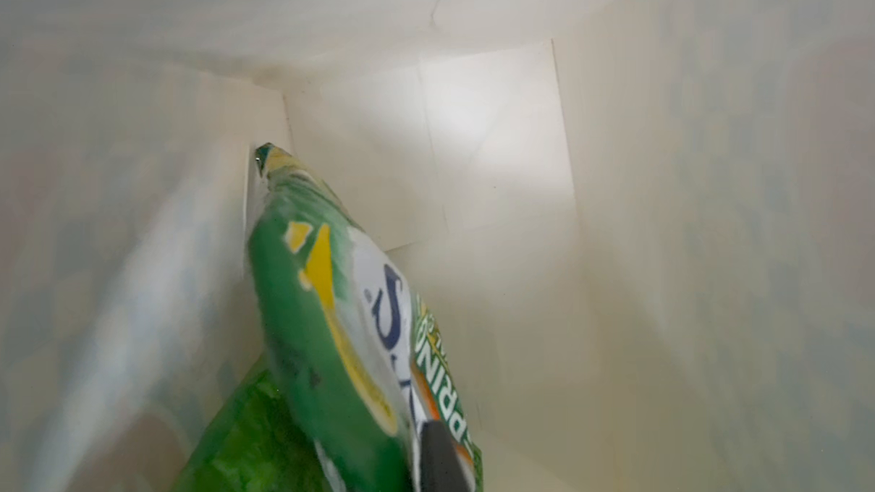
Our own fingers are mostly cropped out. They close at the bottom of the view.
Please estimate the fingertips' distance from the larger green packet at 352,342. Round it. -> around 3 cm
